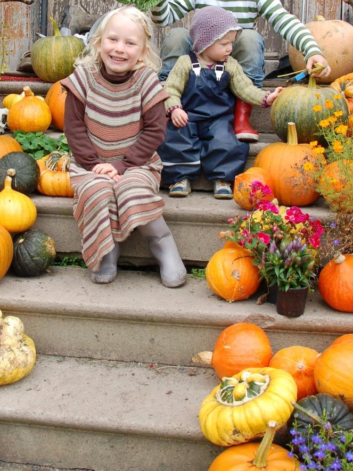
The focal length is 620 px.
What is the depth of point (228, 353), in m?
2.584
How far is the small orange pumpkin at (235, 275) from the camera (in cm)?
282.4
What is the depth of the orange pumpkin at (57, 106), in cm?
425.0
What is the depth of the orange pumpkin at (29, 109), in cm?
411.3
